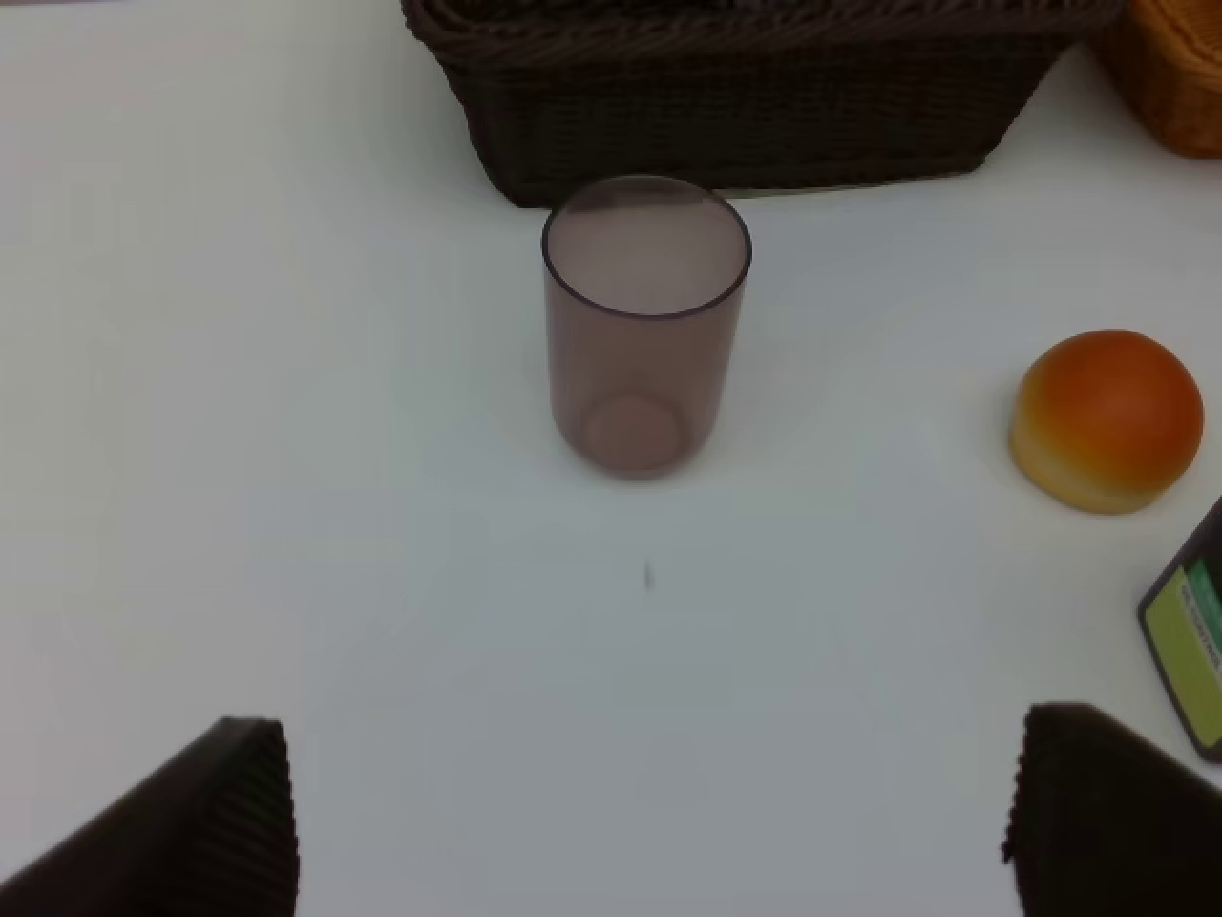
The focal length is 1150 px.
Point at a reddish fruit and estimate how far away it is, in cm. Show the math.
Location: (1106, 423)
Endpoints: (1038, 489), (1173, 353)
Size in the image = sqrt((1173 - 1038)^2 + (489 - 353)^2) = 192 px
Physical size: about 6.6 cm
Distance = focal length * physical size / size in the image = 1150 * 6.6 / 192 = 39.5 cm
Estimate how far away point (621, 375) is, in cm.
37.6
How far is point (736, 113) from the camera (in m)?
0.485
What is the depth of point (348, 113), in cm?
55.6
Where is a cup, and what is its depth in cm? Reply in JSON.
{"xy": [644, 323], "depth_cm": 35.2}
